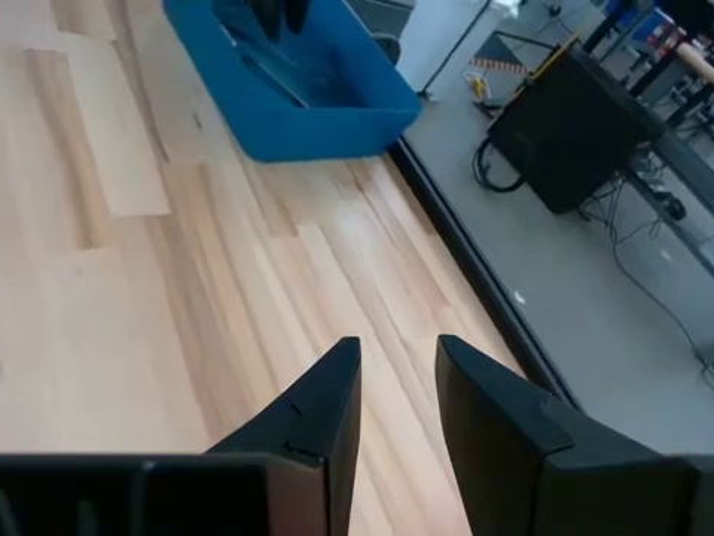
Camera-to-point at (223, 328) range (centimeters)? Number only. 32.2
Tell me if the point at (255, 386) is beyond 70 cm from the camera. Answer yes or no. no
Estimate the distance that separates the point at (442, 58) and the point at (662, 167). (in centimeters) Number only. 127.9
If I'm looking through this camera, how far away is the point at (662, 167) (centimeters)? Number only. 246.1
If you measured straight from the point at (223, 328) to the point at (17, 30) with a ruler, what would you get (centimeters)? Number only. 31.0
